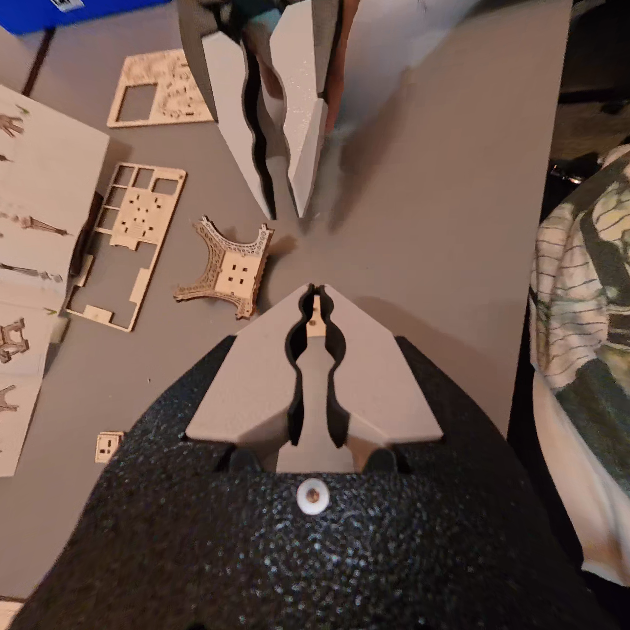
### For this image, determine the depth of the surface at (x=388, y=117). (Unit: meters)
About 0.224 m.

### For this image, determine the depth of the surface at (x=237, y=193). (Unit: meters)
About 0.247 m.

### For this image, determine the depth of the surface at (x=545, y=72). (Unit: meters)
About 0.200 m.

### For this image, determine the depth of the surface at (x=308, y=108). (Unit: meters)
About 0.150 m.

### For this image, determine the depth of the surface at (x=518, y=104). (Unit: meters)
About 0.201 m.

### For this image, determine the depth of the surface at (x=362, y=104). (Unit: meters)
About 0.232 m.

